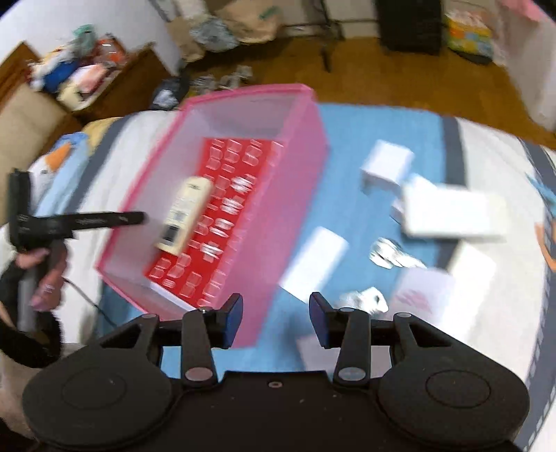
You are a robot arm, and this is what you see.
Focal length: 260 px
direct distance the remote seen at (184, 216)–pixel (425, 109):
100.1 cm
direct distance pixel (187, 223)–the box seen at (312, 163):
19.5 cm
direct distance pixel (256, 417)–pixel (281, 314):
24.9 cm
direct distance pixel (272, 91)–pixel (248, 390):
31.2 cm
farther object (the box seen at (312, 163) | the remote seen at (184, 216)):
the remote
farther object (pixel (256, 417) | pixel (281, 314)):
pixel (281, 314)
